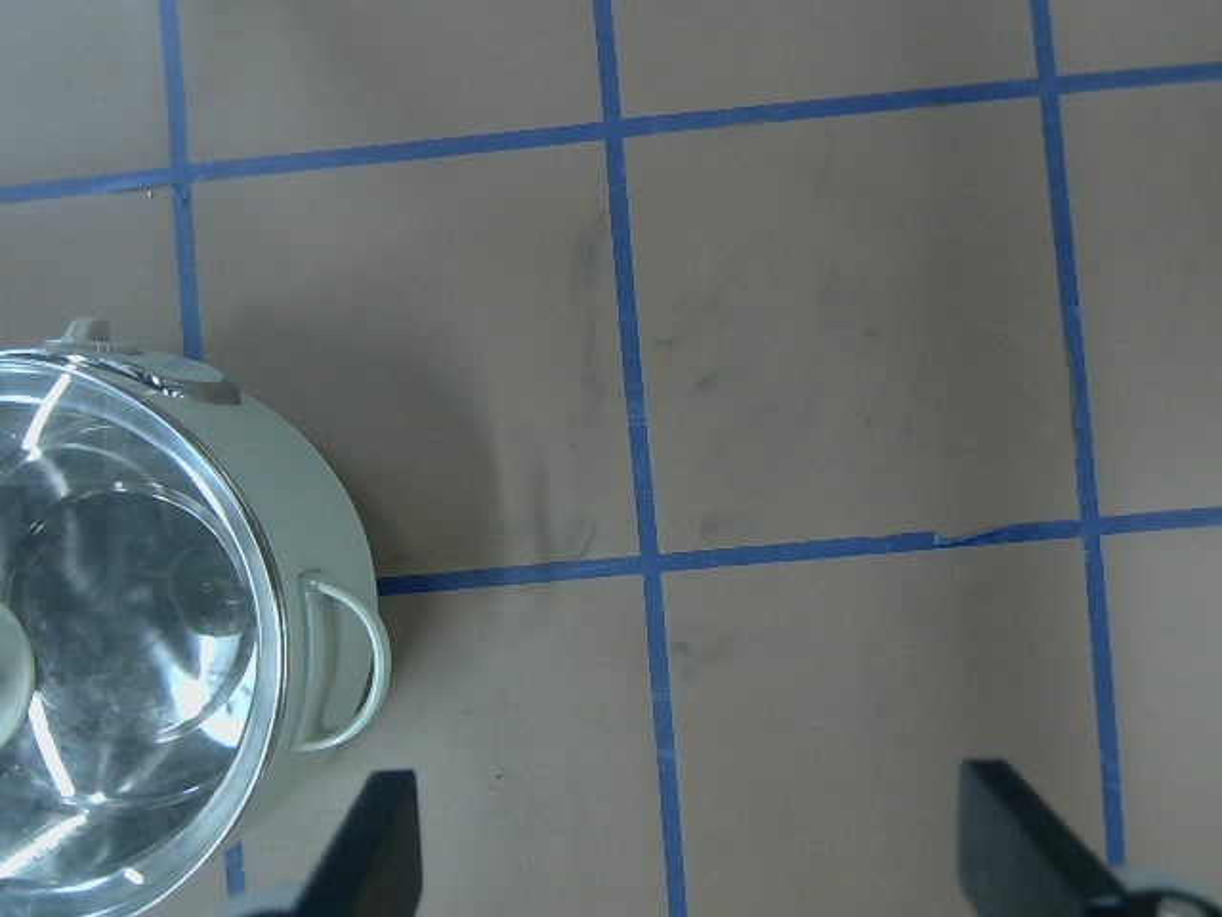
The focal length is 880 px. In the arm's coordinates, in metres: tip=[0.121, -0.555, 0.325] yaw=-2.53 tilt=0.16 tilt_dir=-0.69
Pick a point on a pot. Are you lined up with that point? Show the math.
Pot: at (193, 635)
Where the gripper would land: (665, 599)
Error right in the picture ≈ -0.239 m
Error up in the picture ≈ -0.012 m
Picture right, in the arm's axes = (cos(yaw), sin(yaw)) = (cos(-2.53), sin(-2.53)) = (-0.819, -0.574)
Picture up, in the arm's axes = (-sin(yaw), cos(yaw)) = (0.574, -0.819)
Move = error right × picture right + error up × picture up = -0.239 × (-0.819, -0.574) + (-0.012) × (0.574, -0.819) = (0.189, 0.147) m
Target = tip + move = (0.121, -0.555) + (0.189, 0.147) = (0.310, -0.408) m
Distance to move = √(0.189² + 0.147²) = 0.239 m
Lined up (within 0.02 m)? 0.239 ≥ 0.02, so no
